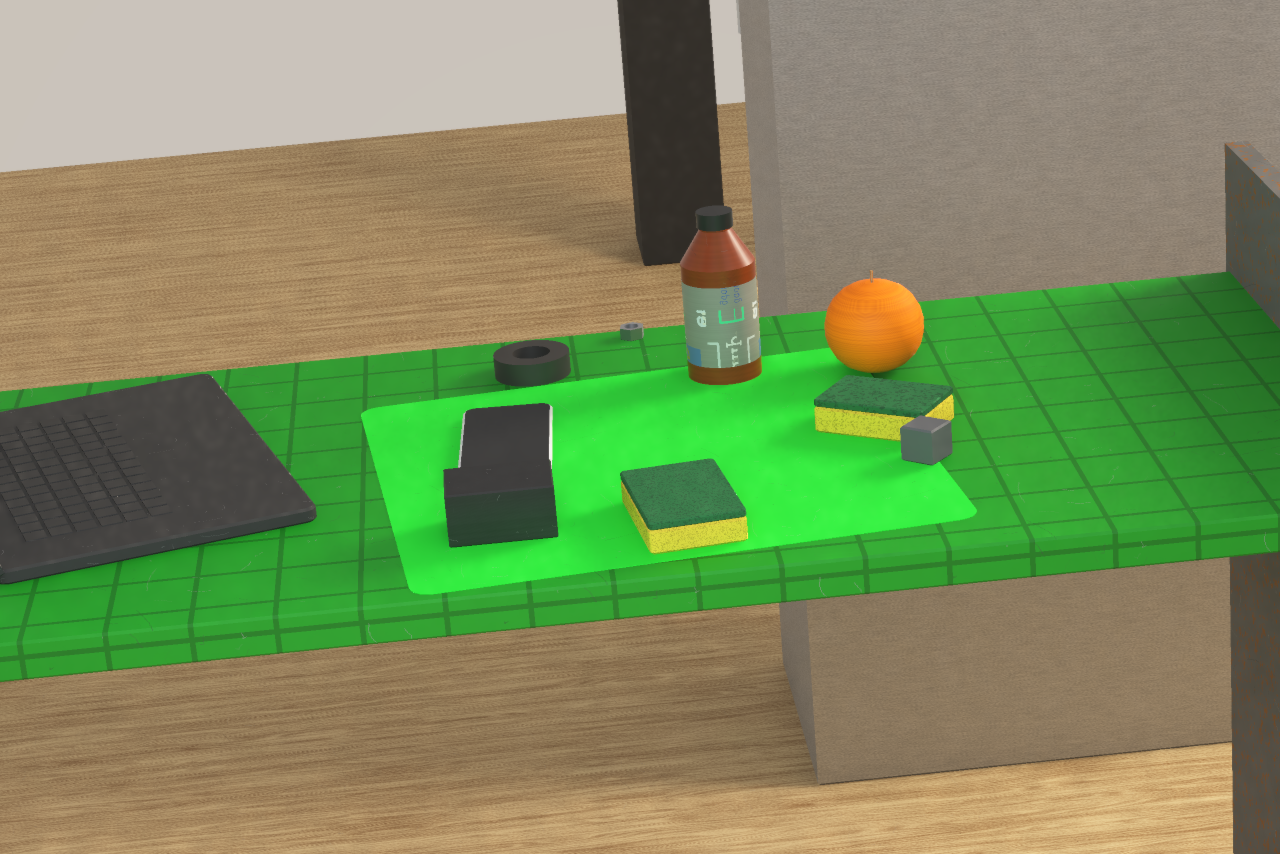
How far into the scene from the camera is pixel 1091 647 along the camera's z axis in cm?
379.3

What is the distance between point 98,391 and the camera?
2.65 metres

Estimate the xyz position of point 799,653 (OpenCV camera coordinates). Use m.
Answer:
(0.202, 0.286, 3.908)

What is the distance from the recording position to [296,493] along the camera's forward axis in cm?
235.1

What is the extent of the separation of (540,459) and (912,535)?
329 mm

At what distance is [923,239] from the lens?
141.63 inches

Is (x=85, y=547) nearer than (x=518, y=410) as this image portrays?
Yes

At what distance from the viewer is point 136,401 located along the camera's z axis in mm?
2581

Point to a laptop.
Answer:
(135, 478)

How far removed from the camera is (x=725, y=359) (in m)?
2.53

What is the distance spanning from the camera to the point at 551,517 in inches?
88.65

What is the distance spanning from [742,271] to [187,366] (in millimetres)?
3174

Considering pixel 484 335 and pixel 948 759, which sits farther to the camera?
pixel 484 335

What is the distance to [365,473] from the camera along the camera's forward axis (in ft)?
7.92

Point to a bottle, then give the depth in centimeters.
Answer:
(720, 303), 251.7 centimeters

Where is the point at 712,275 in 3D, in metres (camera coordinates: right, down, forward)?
(0.059, -0.123, 2.509)

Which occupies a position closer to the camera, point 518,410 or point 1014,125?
point 518,410

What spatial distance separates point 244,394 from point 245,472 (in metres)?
0.22

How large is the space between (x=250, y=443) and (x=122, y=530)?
18.5 centimetres
